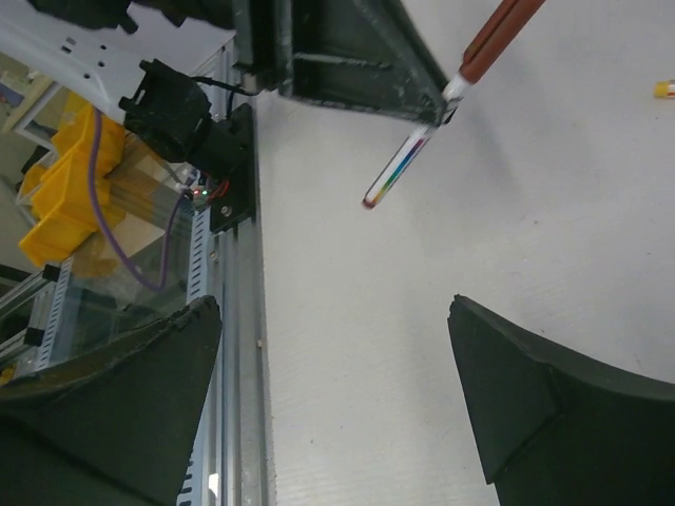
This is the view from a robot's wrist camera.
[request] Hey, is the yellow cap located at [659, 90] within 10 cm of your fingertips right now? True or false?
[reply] False
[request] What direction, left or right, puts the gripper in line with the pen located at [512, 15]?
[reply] Right
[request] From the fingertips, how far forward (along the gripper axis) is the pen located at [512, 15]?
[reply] About 9.6 cm
